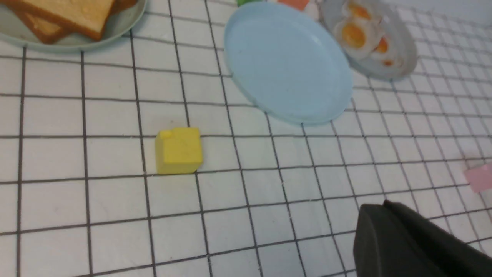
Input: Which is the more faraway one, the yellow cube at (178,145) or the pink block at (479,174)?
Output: It's the pink block.
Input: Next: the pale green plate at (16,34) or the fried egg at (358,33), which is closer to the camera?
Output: The pale green plate.
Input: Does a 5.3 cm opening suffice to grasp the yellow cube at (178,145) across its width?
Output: Yes
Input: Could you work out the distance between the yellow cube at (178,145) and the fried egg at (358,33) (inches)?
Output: I'd say 15.0 in.
